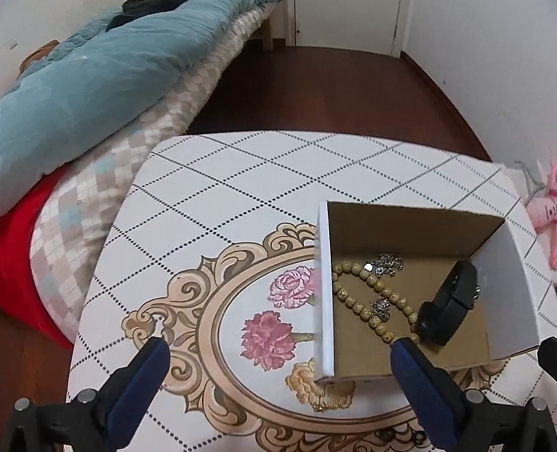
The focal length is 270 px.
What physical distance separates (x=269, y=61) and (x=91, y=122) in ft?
5.456

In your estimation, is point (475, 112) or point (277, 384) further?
point (475, 112)

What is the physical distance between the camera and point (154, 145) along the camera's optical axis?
37.8 cm

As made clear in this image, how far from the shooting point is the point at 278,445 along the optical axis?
0.489 ft

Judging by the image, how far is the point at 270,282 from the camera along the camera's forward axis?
22.8 cm

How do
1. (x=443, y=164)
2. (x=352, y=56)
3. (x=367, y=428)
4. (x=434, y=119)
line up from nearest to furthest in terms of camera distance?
(x=367, y=428) → (x=443, y=164) → (x=434, y=119) → (x=352, y=56)

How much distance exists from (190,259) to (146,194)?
11.8 centimetres

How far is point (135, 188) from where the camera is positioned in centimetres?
30.6

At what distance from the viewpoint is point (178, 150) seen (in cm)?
34.3

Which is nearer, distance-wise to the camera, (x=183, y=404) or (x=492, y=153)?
(x=183, y=404)

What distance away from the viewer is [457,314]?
0.156 meters

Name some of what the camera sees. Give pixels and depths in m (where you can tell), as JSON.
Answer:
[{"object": "blue duvet", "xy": [58, 95]}, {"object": "black wristband", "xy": [450, 309], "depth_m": 0.159}, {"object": "wooden bead bracelet", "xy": [356, 298]}, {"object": "pink plush toy", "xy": [552, 213]}, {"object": "table", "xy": [233, 174], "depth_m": 0.307}, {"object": "white cardboard box", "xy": [325, 297], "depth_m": 0.147}]

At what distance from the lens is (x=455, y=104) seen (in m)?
1.152

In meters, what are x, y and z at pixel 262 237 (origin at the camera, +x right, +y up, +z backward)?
(-0.015, -0.011, -0.255)

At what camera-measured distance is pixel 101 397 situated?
57mm

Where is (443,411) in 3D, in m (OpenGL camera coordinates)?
(0.051, -0.053, -0.054)

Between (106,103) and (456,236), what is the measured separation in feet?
1.484

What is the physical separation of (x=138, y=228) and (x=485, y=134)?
1.352m
